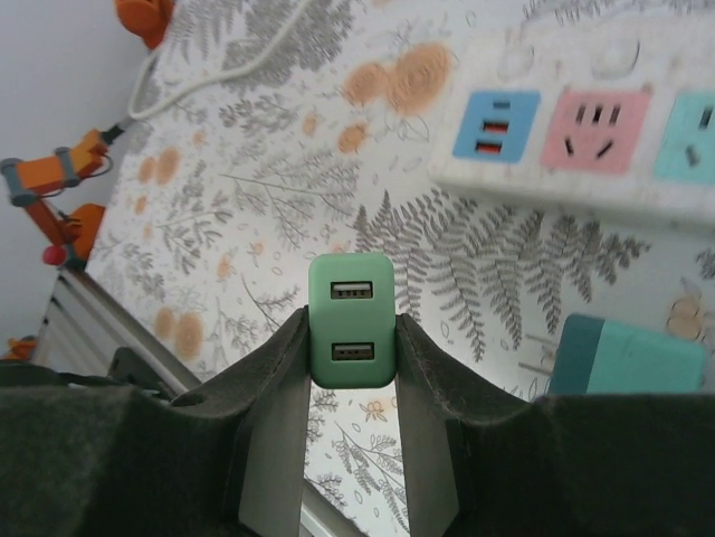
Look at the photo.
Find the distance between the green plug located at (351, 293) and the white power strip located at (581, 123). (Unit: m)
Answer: 0.124
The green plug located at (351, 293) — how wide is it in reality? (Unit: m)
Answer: 0.025
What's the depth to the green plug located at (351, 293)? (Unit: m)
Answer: 0.130
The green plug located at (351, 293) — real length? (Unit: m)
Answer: 0.039
